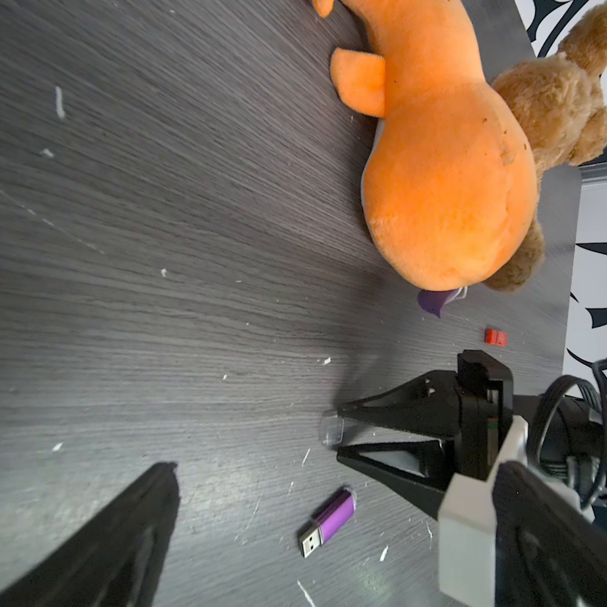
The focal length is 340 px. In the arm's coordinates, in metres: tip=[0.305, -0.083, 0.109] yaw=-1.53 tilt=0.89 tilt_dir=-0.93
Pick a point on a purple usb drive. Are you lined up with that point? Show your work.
Purple usb drive: pixel (339, 511)
Spot straight below the gripper: (191, 404)
Gap right in the image ≈ 0.097 m
Gap up in the image ≈ -0.089 m
Image right, in the arm's axes = (cos(yaw), sin(yaw)) = (cos(-1.53), sin(-1.53)) = (0.041, -0.999)
Image up, in the arm's axes = (-sin(yaw), cos(yaw)) = (0.999, 0.041)
Move = gap right * image right + gap up * image up = 0.097 * (0.041, -0.999) + (-0.089) * (0.999, 0.041) = (-0.085, -0.101) m
New position = tip + move = (0.305, -0.083) + (-0.085, -0.101) = (0.220, -0.184) m
Length of the move = sqrt((-0.085)^2 + (-0.101)^2) = 0.132 m
Lined up (within 0.02 m)? 0.132 >= 0.02, so no
